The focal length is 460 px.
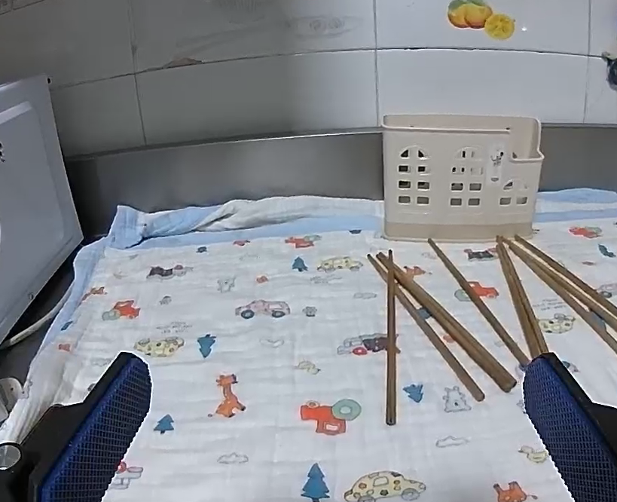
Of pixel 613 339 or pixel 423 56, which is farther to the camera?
pixel 423 56

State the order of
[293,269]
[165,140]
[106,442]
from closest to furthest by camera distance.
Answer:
1. [106,442]
2. [293,269]
3. [165,140]

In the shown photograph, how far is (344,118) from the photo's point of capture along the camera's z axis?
2.022 feet

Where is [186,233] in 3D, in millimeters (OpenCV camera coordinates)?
(-167, -23, 622)

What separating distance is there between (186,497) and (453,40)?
0.602m

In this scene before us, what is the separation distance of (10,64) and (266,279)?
1.688 feet

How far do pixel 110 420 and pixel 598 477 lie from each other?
99 millimetres

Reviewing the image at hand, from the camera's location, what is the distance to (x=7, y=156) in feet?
1.400

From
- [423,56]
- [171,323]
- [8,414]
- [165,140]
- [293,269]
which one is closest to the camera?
[8,414]

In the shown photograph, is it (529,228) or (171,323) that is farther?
(529,228)

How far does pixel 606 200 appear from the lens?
2.028ft

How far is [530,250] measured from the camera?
1.683ft

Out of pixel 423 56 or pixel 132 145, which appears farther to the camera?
pixel 132 145

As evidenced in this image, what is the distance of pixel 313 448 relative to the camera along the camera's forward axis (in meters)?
0.310

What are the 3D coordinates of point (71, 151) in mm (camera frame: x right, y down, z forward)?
(-361, -146, 629)

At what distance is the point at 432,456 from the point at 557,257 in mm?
319

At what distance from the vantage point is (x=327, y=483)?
28.2 centimetres

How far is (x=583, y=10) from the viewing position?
1.728 ft

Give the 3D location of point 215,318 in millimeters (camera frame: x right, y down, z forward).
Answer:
(-93, 67, 453)

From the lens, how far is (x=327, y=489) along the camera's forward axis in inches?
10.91

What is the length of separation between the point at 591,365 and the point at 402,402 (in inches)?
6.77

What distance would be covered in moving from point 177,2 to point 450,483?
60.9 cm

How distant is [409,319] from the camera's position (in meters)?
0.428
